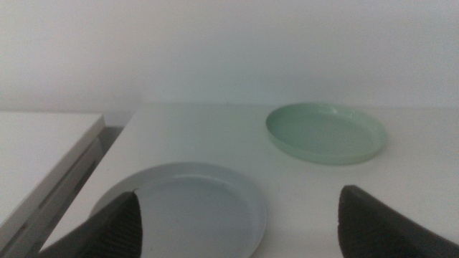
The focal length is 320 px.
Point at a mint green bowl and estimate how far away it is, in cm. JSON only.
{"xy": [327, 133], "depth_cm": 56.9}
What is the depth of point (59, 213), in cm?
46.6
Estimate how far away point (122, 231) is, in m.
0.100
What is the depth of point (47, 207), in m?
0.437
